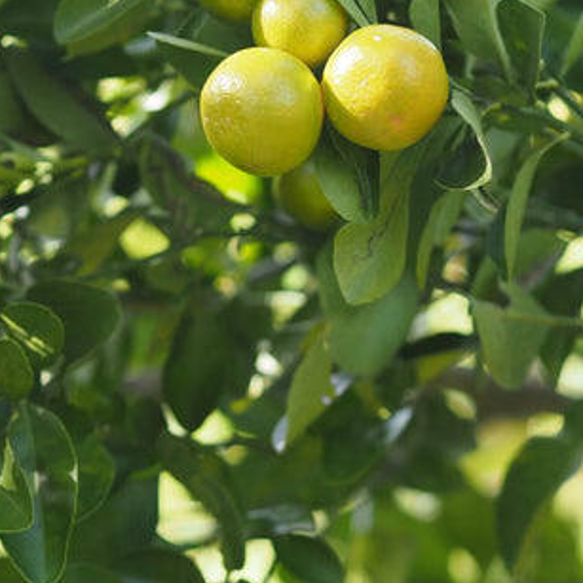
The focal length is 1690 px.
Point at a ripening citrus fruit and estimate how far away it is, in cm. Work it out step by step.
Position in the image: (263, 111)
Opposite edges: (236, 52), (287, 169)
Span in pixels = √((287 − 236)² + (169 − 52)²) = 128 px
True span ≈ 3.7 cm
Distance from the camera = focal length × true span / span in pixels = 1690 × 3.7 / 128 = 48.9 cm
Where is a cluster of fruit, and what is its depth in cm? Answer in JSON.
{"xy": [297, 25], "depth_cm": 49.7}
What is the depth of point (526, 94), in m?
0.554
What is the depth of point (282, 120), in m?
0.479
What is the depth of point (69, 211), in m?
0.667
